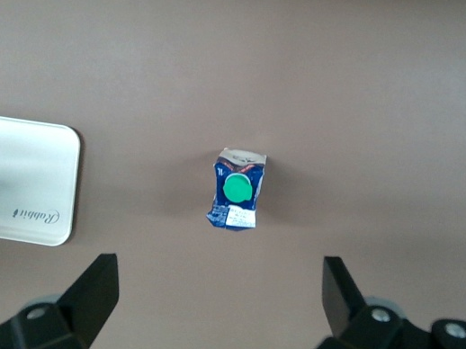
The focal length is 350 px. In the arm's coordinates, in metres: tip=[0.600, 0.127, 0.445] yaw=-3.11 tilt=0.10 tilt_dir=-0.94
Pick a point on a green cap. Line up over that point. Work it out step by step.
Green cap: at (237, 188)
Where the gripper would land: (248, 181)
Offset right in the image ≈ -0.013 m
Offset up in the image ≈ -0.009 m
Image right, in the arm's axes = (cos(yaw), sin(yaw)) = (cos(-3.11), sin(-3.11)) = (-1.000, -0.032)
Image up, in the arm's axes = (-sin(yaw), cos(yaw)) = (0.032, -1.000)
Move = offset right × image right + offset up × image up = -0.013 × (-1.000, -0.032) + (-0.009) × (0.032, -1.000) = (0.013, 0.009) m
New position = tip + move = (0.600, 0.127) + (0.013, 0.009) = (0.613, 0.136) m
Distance to move = √(0.013² + 0.009²) = 0.016 m
Lined up to begin with (within 0.02 m)? 0.016 < 0.02, so yes
